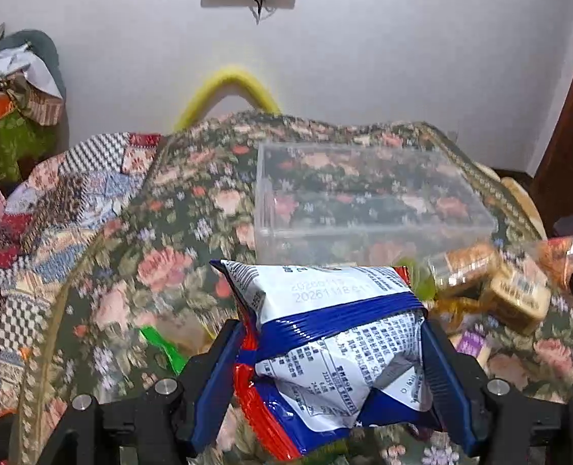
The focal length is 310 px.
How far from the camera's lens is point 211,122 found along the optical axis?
2.403 ft

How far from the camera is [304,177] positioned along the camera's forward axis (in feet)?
1.347

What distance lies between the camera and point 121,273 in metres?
0.319

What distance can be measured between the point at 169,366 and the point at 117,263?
0.546 feet

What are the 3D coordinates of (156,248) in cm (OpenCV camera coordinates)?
(-15.3, 1.7, 34.4)

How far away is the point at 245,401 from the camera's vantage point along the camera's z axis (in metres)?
0.093

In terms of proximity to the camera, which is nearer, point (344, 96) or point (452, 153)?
point (452, 153)

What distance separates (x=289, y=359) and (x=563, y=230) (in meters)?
1.943

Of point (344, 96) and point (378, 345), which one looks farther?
point (344, 96)

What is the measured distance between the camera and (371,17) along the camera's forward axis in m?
1.181

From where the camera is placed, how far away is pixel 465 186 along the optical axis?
1.100 feet

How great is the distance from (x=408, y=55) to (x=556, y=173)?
138.4 centimetres

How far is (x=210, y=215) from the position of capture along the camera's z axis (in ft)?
1.276

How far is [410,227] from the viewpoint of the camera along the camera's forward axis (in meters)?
0.276

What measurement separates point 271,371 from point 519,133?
2351 mm

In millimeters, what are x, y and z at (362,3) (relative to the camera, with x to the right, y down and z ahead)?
(304, -1065, 1133)

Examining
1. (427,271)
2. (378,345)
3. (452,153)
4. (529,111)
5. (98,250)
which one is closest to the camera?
(378,345)
